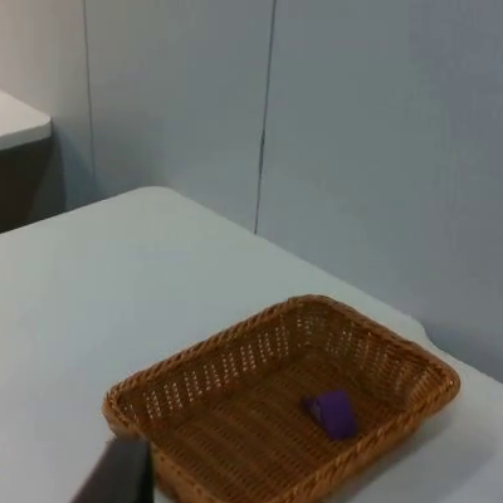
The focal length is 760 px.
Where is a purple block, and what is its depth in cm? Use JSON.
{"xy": [331, 410], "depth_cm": 71.4}
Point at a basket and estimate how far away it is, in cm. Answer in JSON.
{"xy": [244, 460], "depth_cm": 68.4}
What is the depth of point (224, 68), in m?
1.012
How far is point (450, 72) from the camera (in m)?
0.761
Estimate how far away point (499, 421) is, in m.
0.747
